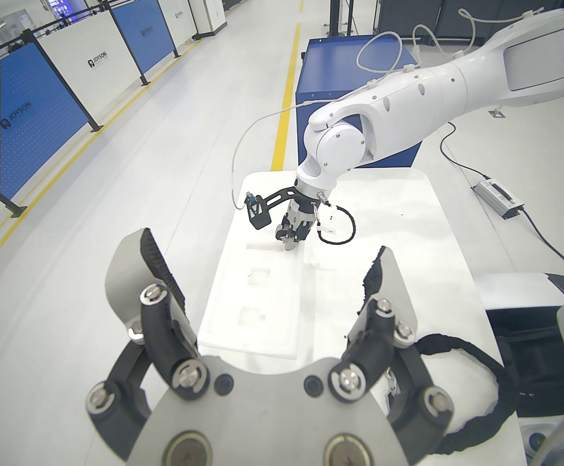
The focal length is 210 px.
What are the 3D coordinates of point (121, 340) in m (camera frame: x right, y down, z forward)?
(-0.782, 0.543, 1.070)

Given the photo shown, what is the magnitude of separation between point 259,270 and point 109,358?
109.3cm

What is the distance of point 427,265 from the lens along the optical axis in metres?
0.482

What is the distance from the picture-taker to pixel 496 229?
3.712ft

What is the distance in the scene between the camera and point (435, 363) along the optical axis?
36.9 cm

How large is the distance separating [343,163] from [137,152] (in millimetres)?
2521

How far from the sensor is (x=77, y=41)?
2.313 metres

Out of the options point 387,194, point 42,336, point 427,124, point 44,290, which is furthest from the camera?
point 44,290

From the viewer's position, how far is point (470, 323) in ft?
1.305

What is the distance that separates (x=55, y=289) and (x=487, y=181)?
293.1 cm

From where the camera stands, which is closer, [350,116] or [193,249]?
[350,116]

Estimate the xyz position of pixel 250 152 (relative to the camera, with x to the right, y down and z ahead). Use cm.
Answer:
(-16.7, -74.3, 186.7)

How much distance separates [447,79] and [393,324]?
36.1 cm

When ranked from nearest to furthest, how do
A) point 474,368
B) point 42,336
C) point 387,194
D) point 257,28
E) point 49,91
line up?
1. point 474,368
2. point 387,194
3. point 42,336
4. point 49,91
5. point 257,28

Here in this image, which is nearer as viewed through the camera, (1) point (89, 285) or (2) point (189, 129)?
(1) point (89, 285)

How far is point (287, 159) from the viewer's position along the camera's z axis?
174.8 cm

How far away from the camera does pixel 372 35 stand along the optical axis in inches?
34.74

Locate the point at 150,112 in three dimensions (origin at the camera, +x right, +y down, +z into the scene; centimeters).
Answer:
(-160.5, -167.2, 275.7)

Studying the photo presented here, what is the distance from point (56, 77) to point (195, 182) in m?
2.324

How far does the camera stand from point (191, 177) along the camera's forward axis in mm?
1778

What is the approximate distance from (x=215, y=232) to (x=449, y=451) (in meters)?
1.331

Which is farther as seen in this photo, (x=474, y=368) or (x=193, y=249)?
(x=193, y=249)

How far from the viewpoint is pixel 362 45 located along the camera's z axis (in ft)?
2.824
